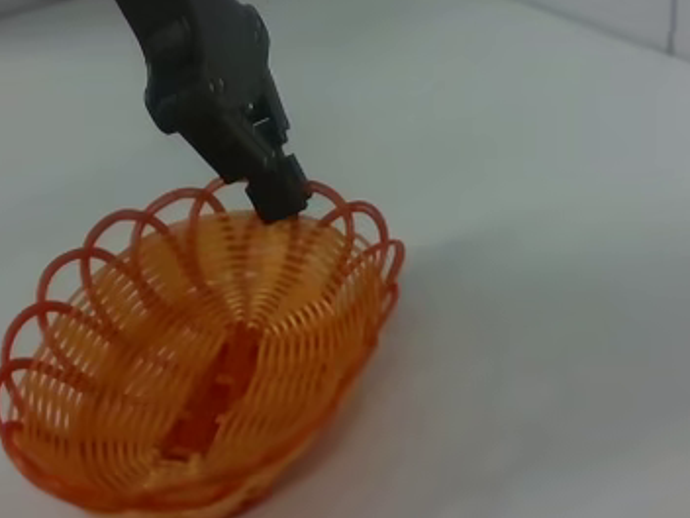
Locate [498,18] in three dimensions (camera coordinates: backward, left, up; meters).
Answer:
(-0.782, -0.100, 0.157)

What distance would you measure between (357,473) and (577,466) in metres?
0.074

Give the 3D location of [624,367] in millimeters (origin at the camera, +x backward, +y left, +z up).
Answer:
(-449, -104, -40)

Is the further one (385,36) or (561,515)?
(385,36)

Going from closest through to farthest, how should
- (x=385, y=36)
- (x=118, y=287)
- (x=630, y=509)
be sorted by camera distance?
(x=630, y=509)
(x=118, y=287)
(x=385, y=36)

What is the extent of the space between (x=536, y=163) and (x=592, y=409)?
19.7 cm

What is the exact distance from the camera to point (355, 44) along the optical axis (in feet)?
2.547

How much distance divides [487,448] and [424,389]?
42 millimetres

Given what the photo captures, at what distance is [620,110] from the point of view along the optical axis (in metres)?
0.639

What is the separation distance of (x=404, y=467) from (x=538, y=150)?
0.812 ft

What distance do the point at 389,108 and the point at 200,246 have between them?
0.234m

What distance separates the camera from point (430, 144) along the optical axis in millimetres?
634

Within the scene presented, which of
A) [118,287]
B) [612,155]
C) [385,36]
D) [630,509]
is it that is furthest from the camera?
[385,36]

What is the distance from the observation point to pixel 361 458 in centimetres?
42.2

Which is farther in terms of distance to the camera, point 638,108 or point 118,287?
point 638,108

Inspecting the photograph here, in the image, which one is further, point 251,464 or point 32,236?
point 32,236

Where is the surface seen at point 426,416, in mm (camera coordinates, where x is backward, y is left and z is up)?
(-437, -30, -58)

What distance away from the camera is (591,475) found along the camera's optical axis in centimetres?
40.2

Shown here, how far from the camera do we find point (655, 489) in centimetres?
39.3

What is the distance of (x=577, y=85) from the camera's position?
676 millimetres

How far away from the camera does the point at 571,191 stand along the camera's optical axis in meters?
0.571

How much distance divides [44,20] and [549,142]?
45.9 centimetres

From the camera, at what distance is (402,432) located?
0.431m
